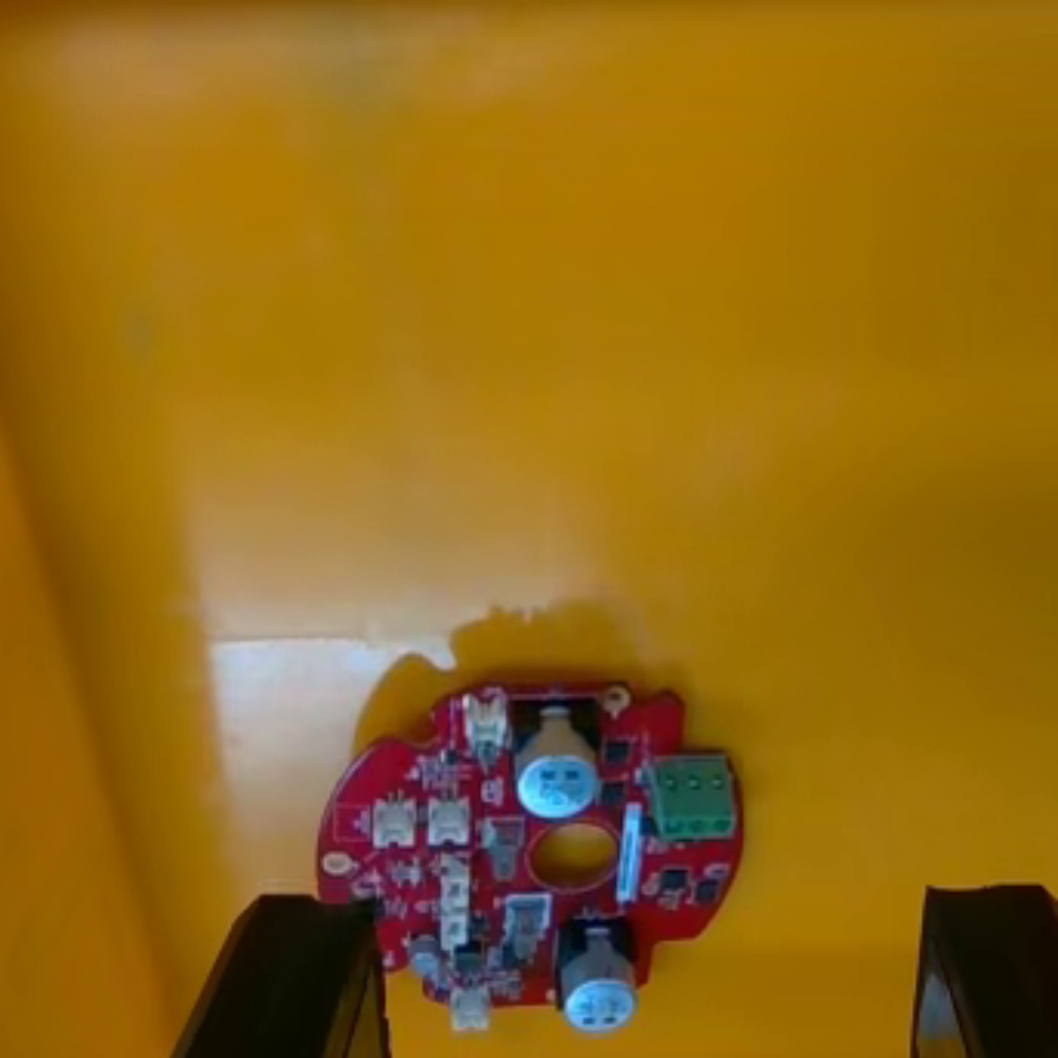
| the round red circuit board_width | 0.089 m |
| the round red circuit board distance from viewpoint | 0.259 m |
